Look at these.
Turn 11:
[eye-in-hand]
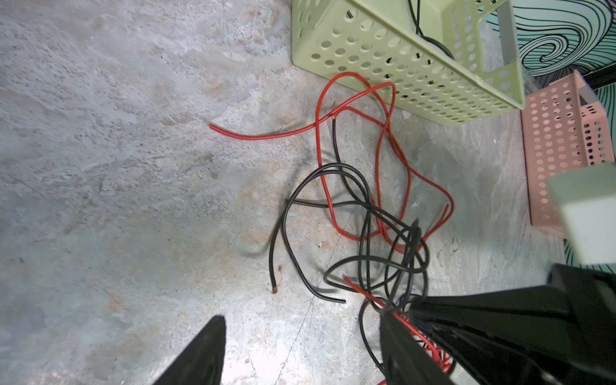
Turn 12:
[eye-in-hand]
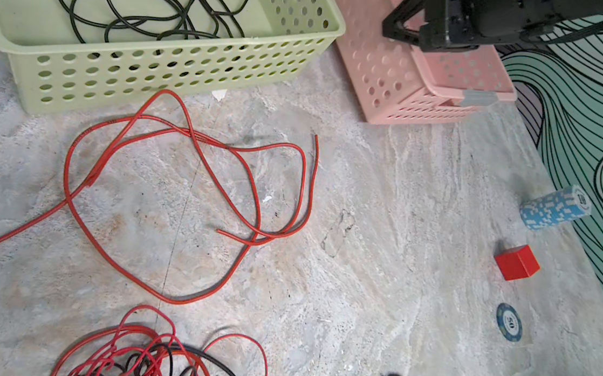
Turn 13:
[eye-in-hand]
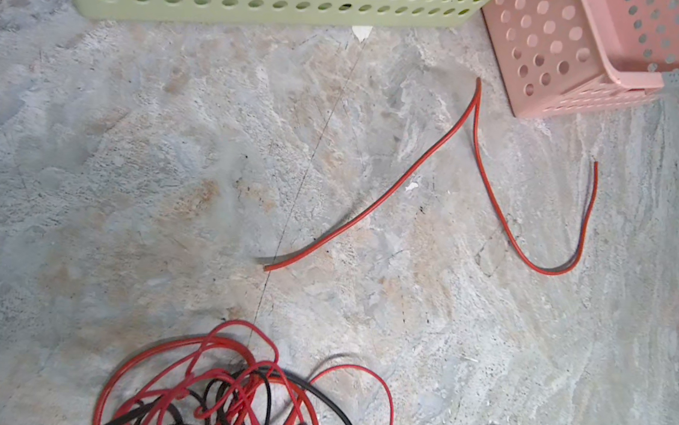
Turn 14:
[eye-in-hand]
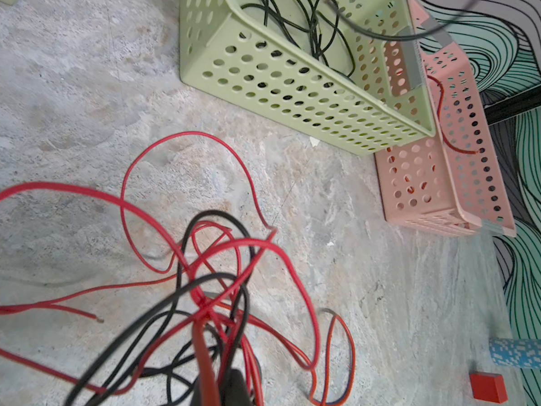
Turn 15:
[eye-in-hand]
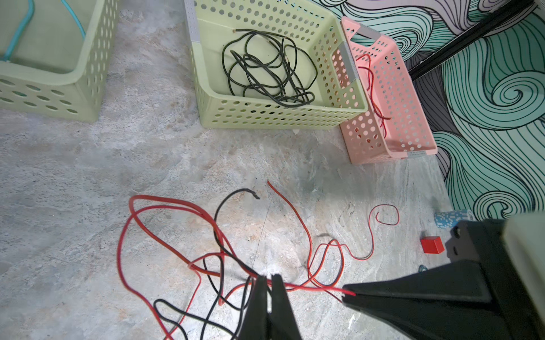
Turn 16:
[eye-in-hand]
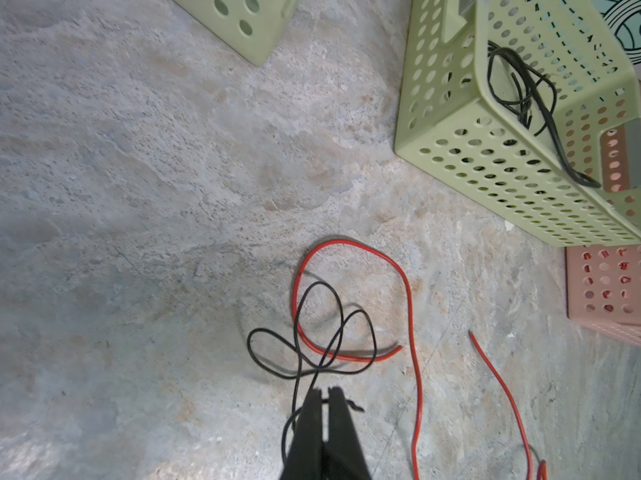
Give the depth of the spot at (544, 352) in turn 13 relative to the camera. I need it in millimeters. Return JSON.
{"estimate_mm": 299}

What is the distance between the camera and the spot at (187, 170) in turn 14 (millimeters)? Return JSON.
{"estimate_mm": 232}

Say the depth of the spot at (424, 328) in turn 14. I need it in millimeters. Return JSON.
{"estimate_mm": 425}

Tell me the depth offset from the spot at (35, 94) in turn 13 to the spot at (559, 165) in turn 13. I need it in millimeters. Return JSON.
{"estimate_mm": 153}

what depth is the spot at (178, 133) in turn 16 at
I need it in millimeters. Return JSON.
{"estimate_mm": 155}

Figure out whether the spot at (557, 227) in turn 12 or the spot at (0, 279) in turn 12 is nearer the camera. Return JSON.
{"estimate": "spot at (0, 279) in turn 12"}

